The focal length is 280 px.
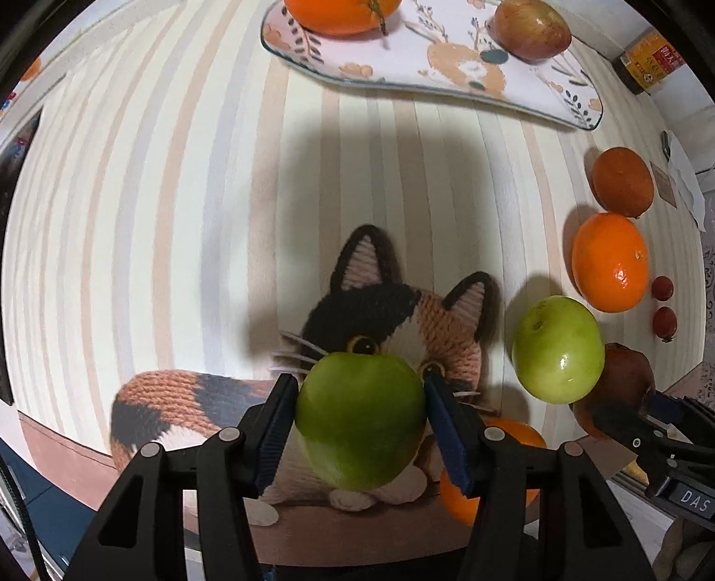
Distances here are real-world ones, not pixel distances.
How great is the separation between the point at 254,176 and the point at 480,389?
0.566 feet

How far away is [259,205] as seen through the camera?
0.455ft

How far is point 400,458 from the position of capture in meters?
0.090

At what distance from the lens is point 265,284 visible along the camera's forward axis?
0.450ft

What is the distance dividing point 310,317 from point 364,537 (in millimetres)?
151

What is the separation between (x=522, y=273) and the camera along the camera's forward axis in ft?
0.481

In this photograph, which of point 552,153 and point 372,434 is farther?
point 552,153

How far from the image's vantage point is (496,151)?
0.150 meters

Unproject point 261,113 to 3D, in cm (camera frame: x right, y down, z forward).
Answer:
(-5.8, -10.9, 14.1)

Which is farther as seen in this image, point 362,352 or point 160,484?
point 362,352

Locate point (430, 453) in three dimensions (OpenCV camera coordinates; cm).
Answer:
(4.2, 9.2, 13.8)

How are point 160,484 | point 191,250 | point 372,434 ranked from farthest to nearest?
point 191,250, point 372,434, point 160,484

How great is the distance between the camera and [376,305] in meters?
0.140

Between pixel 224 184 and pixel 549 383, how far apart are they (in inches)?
7.71

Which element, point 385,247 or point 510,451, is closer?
point 510,451

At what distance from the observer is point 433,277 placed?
143 millimetres

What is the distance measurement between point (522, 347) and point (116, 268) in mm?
235

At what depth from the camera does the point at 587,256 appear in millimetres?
122

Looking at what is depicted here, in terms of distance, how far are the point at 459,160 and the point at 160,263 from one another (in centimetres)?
18.3

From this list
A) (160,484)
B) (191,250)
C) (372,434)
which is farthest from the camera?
(191,250)

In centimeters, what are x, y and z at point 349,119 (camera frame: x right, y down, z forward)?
(-0.5, -10.1, 14.4)

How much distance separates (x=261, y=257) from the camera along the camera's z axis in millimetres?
138

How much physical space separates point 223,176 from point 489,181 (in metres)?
0.154
